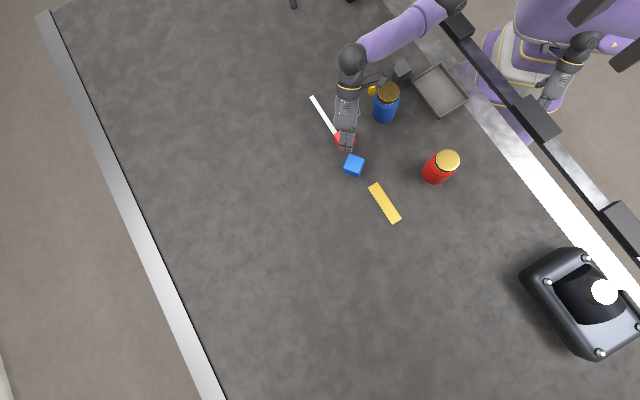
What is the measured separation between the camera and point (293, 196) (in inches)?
35.76

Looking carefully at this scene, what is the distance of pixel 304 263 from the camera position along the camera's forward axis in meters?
0.868

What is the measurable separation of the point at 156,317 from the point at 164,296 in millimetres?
958

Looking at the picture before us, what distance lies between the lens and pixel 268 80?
98.9 cm

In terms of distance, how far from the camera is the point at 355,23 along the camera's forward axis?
1000mm

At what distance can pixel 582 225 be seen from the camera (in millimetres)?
821

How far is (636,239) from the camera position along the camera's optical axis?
0.776m

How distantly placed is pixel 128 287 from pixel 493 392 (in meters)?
1.794

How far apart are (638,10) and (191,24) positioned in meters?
1.279

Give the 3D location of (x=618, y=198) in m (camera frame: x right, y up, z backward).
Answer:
(1.553, 0.008, -1.558)

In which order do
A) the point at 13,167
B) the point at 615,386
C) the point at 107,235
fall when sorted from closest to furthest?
the point at 615,386 < the point at 107,235 < the point at 13,167

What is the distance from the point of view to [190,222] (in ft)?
3.024

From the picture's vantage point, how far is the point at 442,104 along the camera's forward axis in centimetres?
91.8

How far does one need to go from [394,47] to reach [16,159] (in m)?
2.447

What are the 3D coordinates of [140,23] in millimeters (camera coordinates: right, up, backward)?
(-647, 636, -1078)

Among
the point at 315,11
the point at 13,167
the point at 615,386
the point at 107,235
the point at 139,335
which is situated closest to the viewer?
the point at 615,386

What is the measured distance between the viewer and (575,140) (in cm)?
163.2

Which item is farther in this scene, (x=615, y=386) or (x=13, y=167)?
(x=13, y=167)

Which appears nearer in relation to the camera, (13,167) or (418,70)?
(418,70)

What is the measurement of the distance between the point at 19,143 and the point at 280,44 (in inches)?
80.57

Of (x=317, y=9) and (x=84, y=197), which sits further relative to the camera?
(x=84, y=197)

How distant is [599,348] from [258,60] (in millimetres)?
1210

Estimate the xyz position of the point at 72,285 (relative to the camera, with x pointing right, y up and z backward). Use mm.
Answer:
(-1432, -495, -1731)
